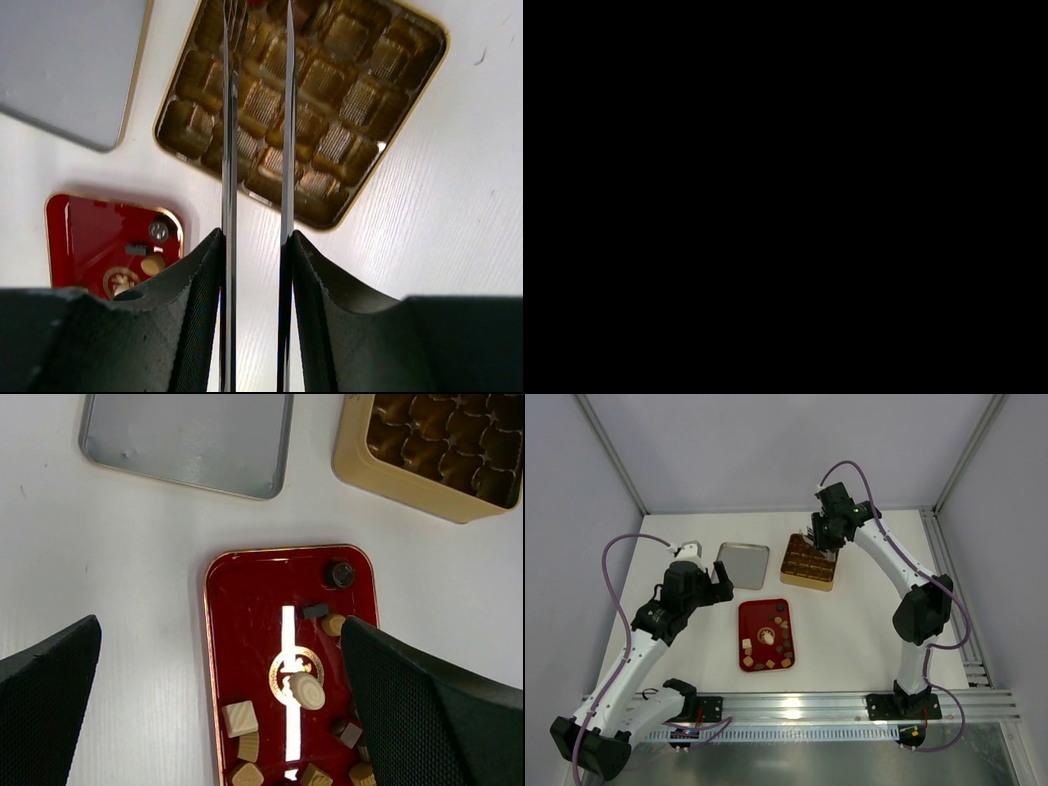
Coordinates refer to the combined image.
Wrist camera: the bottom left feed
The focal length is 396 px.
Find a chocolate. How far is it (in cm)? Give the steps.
Position in the image: (307, 689)
Opposite edges: (293, 674), (321, 707)
Size in pixels = √((321 - 293)² + (707 - 674)²) = 43 px
Real size ≈ 4.0 cm
Distance from the camera = focal length × real size / size in pixels = 396 × 4.0 / 43 = 36.8 cm
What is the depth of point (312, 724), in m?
0.368
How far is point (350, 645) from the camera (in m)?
0.141
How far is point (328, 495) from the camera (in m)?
0.394
